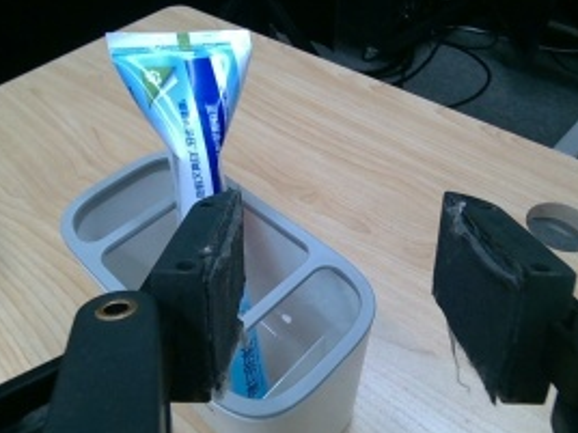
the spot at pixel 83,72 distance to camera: 20.8 inches.
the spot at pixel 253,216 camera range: 9.1 inches.
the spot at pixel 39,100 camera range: 19.4 inches.
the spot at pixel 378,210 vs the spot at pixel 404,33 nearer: The spot at pixel 378,210.
